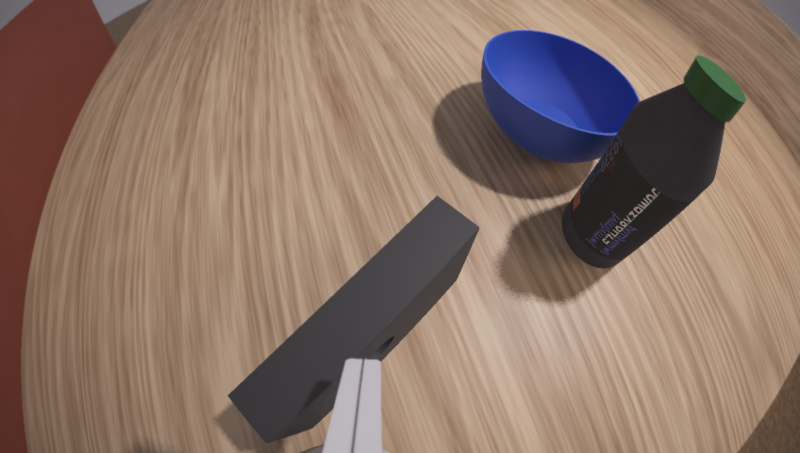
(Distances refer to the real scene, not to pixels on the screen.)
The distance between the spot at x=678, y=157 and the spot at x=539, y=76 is 18.4 cm.
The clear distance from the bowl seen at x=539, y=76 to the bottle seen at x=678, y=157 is 0.7 cm.
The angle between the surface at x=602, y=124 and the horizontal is 54°.
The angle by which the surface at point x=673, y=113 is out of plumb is 29°.
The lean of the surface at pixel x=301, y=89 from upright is 90°.
